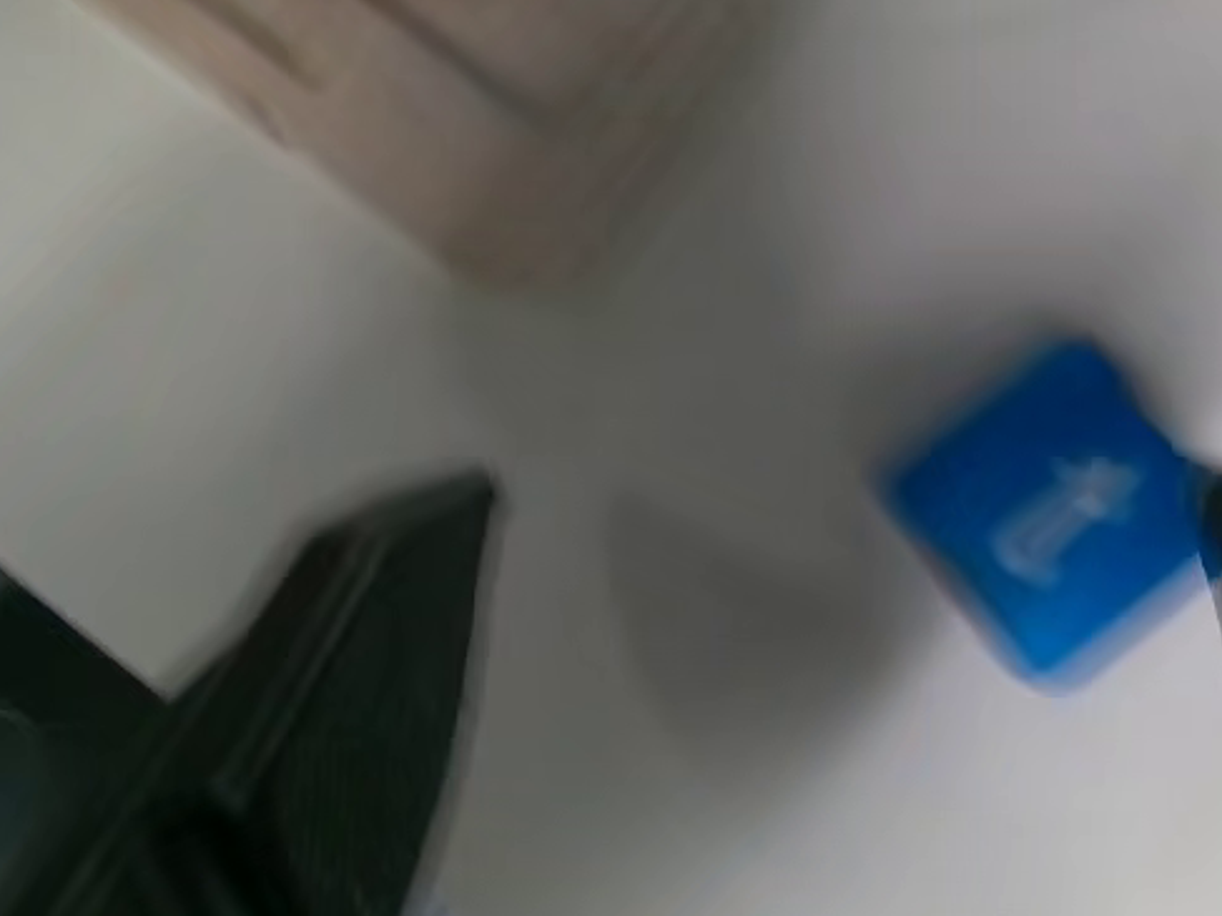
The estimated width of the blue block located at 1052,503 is 3 cm.
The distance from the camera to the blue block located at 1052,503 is 11 cm.
